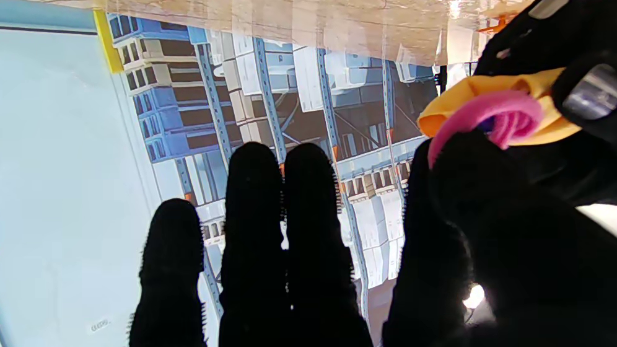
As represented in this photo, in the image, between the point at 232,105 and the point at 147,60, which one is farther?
the point at 232,105

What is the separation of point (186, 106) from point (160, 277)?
382 mm

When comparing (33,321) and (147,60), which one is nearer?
(33,321)

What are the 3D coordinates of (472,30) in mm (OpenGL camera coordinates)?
(257, 223, -525)

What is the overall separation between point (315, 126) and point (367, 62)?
9.33 inches

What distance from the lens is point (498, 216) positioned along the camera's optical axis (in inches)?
2.59

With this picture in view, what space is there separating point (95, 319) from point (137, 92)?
25.9 cm

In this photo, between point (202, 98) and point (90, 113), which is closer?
point (90, 113)

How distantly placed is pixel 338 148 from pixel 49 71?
1.509ft

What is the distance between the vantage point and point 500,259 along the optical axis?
0.202ft

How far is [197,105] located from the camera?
0.46 m

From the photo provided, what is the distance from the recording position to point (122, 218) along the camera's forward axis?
391 millimetres

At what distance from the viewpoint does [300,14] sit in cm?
41.2

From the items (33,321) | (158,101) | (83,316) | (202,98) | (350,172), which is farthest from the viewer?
(350,172)

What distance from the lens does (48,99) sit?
1.141 ft

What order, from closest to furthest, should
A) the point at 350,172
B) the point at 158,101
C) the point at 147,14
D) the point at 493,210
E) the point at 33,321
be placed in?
the point at 493,210
the point at 33,321
the point at 147,14
the point at 158,101
the point at 350,172

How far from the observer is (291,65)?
589mm

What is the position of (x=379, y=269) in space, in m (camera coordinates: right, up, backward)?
(0.163, -0.219, -0.761)

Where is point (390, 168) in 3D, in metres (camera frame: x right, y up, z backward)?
(0.201, 0.011, -0.819)

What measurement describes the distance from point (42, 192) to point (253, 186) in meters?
0.34

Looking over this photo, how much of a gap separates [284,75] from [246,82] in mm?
82

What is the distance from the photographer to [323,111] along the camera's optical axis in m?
0.65

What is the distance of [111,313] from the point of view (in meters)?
0.38
